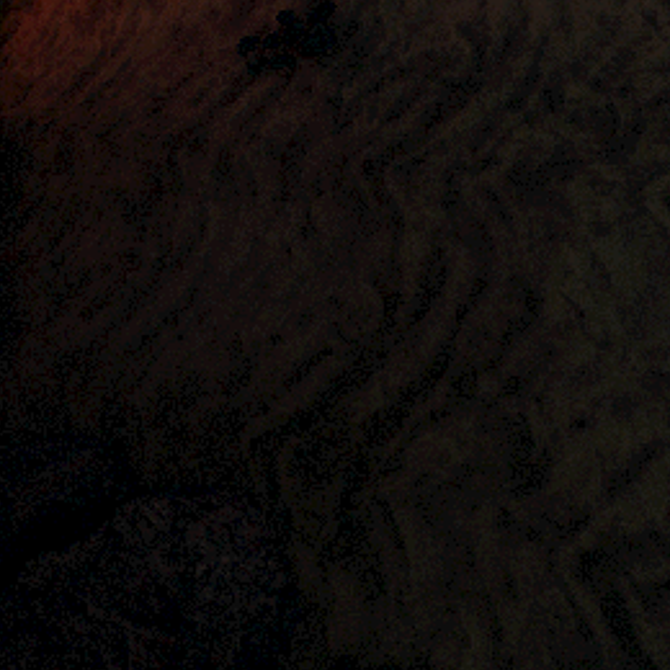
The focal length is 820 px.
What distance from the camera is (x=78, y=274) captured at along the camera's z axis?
4.66 meters

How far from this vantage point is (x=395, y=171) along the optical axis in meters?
3.93

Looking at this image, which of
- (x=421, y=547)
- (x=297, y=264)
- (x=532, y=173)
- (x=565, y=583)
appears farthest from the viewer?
(x=297, y=264)

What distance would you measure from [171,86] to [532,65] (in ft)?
7.48

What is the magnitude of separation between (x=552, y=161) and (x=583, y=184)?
0.66ft

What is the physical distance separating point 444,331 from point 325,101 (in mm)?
1533

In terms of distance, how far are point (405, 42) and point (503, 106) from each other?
2.45ft

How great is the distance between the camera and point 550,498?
10.4 ft

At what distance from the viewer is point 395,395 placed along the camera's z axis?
11.6 ft

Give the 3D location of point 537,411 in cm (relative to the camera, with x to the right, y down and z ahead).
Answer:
(74, 25, 325)

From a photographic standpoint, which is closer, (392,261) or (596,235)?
(596,235)

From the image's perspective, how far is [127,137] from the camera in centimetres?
493

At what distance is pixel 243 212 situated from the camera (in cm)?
428

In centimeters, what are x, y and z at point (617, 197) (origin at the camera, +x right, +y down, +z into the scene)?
(114, -59, 341)

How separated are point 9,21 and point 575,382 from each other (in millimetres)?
5312

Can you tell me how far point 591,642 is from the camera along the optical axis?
117 inches

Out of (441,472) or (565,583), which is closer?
(565,583)

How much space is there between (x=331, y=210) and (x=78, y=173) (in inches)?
75.8

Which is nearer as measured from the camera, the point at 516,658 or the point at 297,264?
the point at 516,658

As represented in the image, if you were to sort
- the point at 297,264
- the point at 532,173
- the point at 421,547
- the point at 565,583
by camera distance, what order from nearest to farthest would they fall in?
the point at 565,583
the point at 421,547
the point at 532,173
the point at 297,264

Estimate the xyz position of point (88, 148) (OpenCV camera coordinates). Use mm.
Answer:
(-1587, -1209, 5067)

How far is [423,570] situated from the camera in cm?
326

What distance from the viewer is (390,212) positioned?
12.8ft
